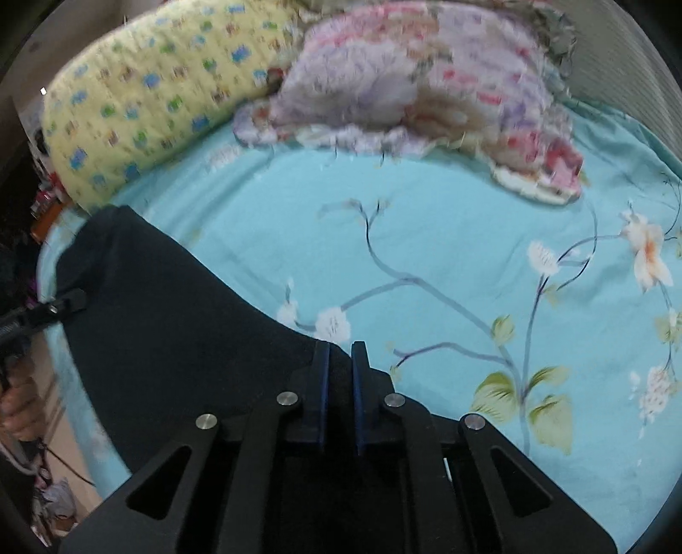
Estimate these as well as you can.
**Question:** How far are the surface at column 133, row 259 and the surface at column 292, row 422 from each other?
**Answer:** About 0.176 m.

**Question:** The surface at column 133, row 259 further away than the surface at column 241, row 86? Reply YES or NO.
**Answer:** NO

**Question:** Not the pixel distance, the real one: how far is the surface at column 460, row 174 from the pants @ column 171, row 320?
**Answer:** 0.262 m or so.

